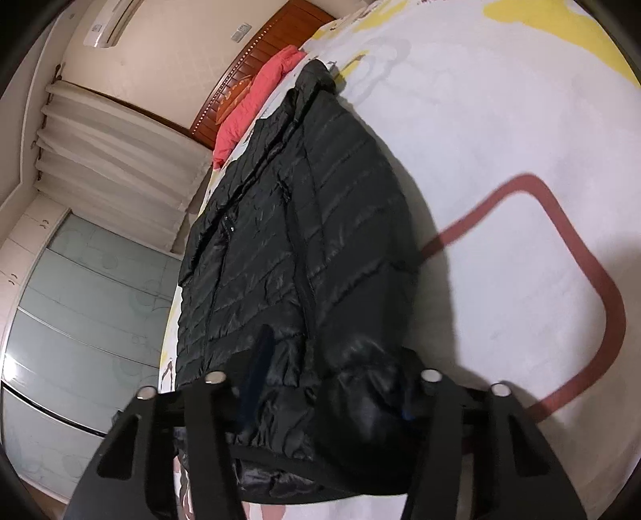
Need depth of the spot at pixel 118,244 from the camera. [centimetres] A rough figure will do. 196 cm
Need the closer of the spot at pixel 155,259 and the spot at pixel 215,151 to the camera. the spot at pixel 215,151
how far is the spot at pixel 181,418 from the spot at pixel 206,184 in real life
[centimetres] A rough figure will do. 226 cm
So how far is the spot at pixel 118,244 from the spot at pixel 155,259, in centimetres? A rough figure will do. 49 cm
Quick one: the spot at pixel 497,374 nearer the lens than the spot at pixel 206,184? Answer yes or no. yes
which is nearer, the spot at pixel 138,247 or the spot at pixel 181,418 the spot at pixel 181,418
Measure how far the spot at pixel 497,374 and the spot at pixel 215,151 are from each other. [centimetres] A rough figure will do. 167 cm
